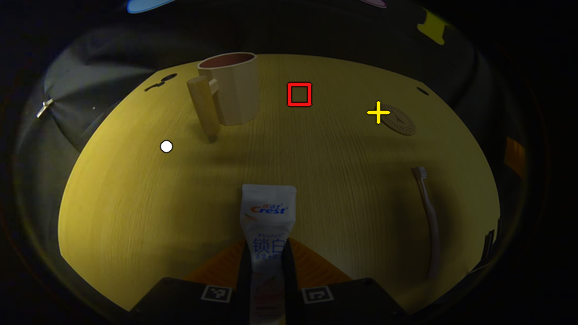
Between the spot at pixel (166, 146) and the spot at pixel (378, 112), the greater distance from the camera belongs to the spot at pixel (378, 112).
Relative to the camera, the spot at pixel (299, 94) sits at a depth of 28.5 centimeters.
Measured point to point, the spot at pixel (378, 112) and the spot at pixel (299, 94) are 14.8 centimeters apart.
